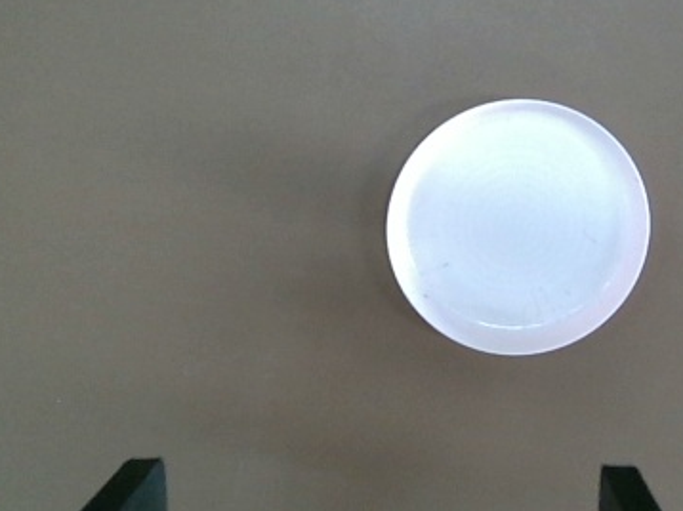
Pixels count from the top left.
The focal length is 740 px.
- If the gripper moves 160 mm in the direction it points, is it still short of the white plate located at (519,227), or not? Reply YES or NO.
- YES
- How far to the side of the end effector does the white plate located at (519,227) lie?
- Right: 7.3 cm
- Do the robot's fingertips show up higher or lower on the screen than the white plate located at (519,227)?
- Lower
